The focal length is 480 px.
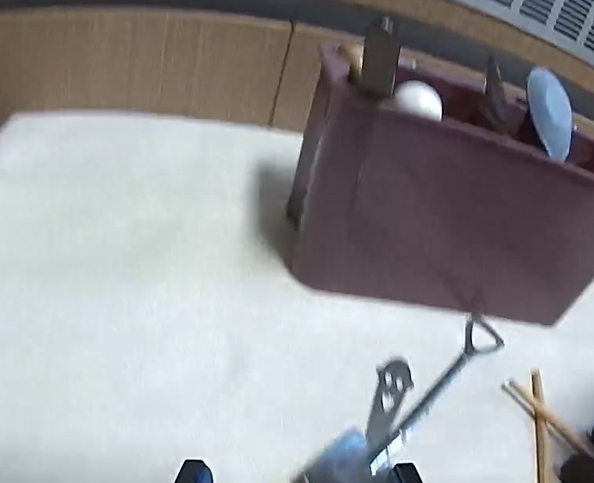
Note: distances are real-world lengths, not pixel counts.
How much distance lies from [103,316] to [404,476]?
0.147 meters

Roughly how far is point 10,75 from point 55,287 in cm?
21.9

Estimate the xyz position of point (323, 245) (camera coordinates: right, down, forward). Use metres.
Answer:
(0.012, 0.002, 0.224)

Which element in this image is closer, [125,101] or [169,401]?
[169,401]

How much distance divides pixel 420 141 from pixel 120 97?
0.250 metres

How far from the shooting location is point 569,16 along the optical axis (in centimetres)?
33.5

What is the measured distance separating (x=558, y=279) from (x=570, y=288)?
0.047 ft

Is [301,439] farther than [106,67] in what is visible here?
No

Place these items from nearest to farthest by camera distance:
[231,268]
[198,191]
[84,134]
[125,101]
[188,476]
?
[188,476] → [231,268] → [198,191] → [84,134] → [125,101]

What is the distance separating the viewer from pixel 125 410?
162 mm

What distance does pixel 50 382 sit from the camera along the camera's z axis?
163mm

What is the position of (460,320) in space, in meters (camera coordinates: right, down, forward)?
(0.090, 0.041, 0.251)

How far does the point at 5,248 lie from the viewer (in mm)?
211

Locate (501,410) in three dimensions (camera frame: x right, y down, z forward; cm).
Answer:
(9.9, 7.8, 20.6)

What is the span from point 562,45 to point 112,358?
41.5 centimetres

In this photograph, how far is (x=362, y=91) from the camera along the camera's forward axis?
0.593 feet

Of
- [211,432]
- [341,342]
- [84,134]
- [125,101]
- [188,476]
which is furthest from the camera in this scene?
[125,101]

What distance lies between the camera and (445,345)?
9.13 inches

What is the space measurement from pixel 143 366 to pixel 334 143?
118 millimetres

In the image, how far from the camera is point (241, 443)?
6.46 inches

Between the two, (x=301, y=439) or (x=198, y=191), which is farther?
(x=198, y=191)

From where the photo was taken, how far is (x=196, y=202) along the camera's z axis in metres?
0.277

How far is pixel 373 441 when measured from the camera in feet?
0.582
